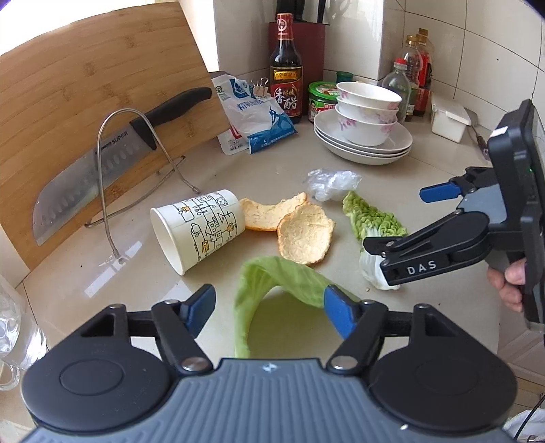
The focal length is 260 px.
### Do you think the thing at (252, 120) or the cutting board at (86, 102) is closer to the camera? Reply in plain English.
The closer one is the cutting board.

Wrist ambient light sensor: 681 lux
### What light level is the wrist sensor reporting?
The wrist sensor is reporting 681 lux.

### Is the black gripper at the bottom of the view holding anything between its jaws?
No, it doesn't appear to be.

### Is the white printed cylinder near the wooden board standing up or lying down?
Lying on its side.

### What does the tipped paper cup at (198, 228) measure across? Reply in plain English.
My estimate is 5.9 cm.

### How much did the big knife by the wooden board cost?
I can't tell the knife's price from a photo.

